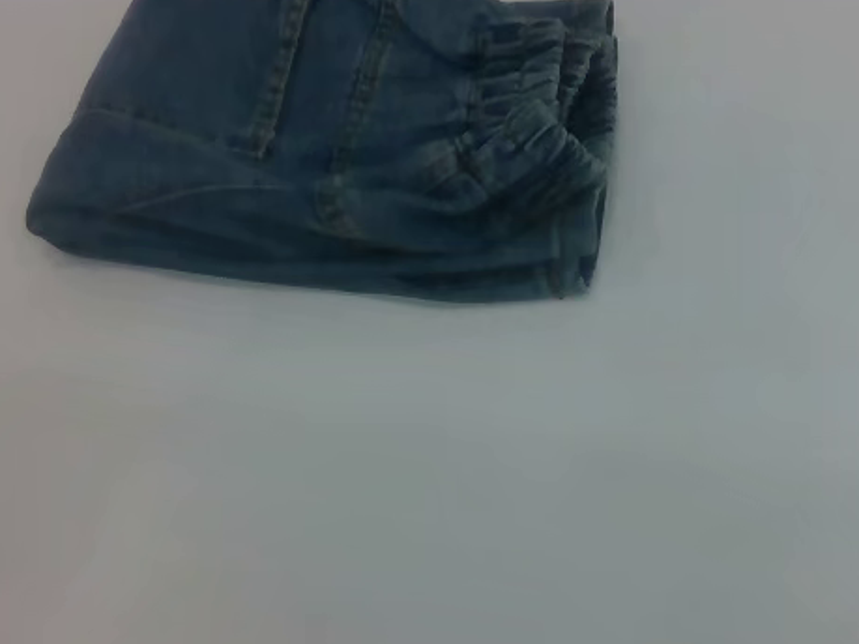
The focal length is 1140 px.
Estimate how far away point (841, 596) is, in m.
0.44
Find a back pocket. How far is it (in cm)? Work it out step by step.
Location: (197, 60)
Opposite edges: (125, 21), (291, 66)
Apparent size = √((291 - 125)² + (66 - 21)²) = 172 px
True size ≈ 8.6 cm
Depth = focal length × true size / apparent size = 1140 × 8.6 / 172 = 57.0 cm
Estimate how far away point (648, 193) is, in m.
0.56
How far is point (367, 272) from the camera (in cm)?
51.4
